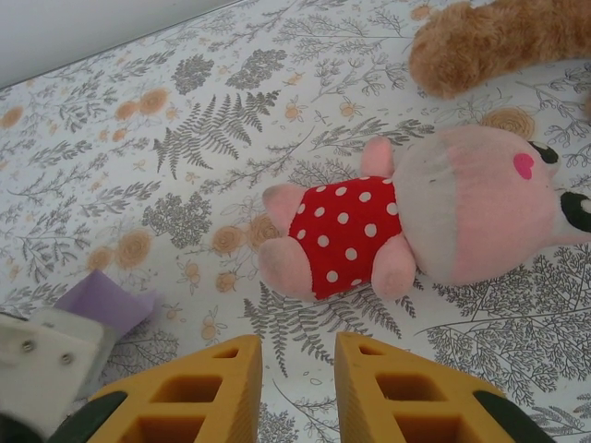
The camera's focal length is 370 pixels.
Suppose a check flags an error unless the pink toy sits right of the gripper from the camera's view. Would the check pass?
yes
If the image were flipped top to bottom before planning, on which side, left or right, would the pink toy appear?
right
